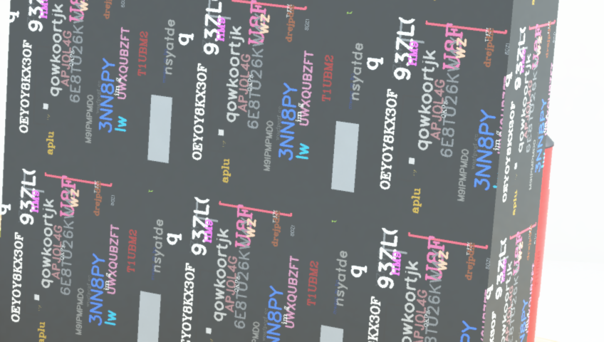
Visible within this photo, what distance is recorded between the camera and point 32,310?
2.715 feet

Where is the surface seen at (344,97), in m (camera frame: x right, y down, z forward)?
(0.016, -0.028, 0.754)

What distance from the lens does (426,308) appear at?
752 mm

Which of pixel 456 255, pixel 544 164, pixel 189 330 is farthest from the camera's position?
pixel 544 164

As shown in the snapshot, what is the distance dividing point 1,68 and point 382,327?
3234 mm

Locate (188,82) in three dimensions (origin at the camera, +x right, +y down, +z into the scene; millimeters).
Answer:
(-45, -35, 781)

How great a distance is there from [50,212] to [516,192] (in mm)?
195

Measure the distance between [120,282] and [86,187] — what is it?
0.136ft

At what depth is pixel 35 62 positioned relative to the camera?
2.657ft

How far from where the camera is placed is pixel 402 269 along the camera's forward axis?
2.474 ft

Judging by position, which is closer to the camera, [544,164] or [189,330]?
[189,330]

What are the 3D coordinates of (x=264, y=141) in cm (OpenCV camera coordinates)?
(-1.5, -1.2, 77.1)

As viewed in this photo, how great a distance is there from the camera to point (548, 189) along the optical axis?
987 mm

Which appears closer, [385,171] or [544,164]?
[385,171]

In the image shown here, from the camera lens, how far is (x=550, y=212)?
4.04 m

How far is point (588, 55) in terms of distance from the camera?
156.94 inches

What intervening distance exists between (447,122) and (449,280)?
60mm

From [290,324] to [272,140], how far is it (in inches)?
2.88

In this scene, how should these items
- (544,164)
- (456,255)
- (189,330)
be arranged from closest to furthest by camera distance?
1. (456,255)
2. (189,330)
3. (544,164)

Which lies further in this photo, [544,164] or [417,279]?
[544,164]

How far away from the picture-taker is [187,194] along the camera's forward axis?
31.05 inches

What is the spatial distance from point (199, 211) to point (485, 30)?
0.14 meters

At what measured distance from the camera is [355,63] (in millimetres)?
750
